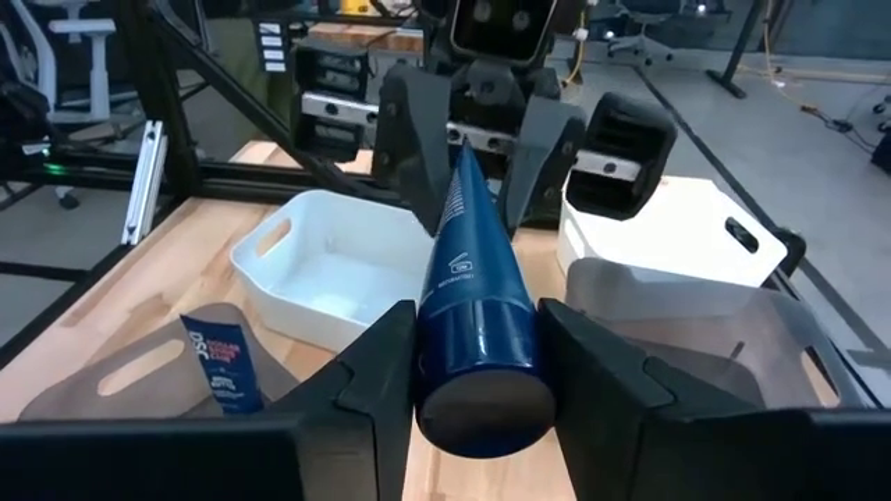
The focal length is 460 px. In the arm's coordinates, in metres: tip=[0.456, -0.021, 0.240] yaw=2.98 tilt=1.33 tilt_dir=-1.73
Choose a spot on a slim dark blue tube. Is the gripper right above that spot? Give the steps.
Slim dark blue tube: pixel (483, 404)
Going straight down, the gripper lands at: (486, 323)
Error right in the image: about -0.003 m
Error up in the image: about -0.027 m
Image right, in the arm's axes = (cos(yaw), sin(yaw)) = (cos(2.98), sin(2.98)) = (-0.987, 0.161)
Image up, in the arm's axes = (-sin(yaw), cos(yaw)) = (-0.161, -0.987)
Move = error right * image right + error up * image up = -0.003 * (-0.987, 0.161) + (-0.027) * (-0.161, -0.987) = (0.007, 0.026) m
Target = tip + move = (0.456, -0.021) + (0.007, 0.026) = (0.463, 0.005) m
Distance to move = sqrt(0.007^2 + 0.026^2) = 0.027 m
Lined up (within 0.02 m)? 0.027 >= 0.02, so no
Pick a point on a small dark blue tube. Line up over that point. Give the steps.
Small dark blue tube: pixel (217, 338)
Going straight down, the gripper lands at: (486, 323)
Error right in the image: about -0.161 m
Error up in the image: about 0.134 m (as if seen from straight overhead; perspective puts the point's pixel below the landing spot)
Image right, in the arm's axes = (cos(yaw), sin(yaw)) = (cos(2.98), sin(2.98)) = (-0.987, 0.161)
Image up, in the arm's axes = (-sin(yaw), cos(yaw)) = (-0.161, -0.987)
Move = error right * image right + error up * image up = -0.161 * (-0.987, 0.161) + 0.134 * (-0.161, -0.987) = (0.137, -0.158) m
Target = tip + move = (0.456, -0.021) + (0.137, -0.158) = (0.593, -0.179) m
Distance to move = sqrt(0.137^2 + (-0.158)^2) = 0.209 m
Lined up to begin with (within 0.02 m)? 0.209 >= 0.02, so no
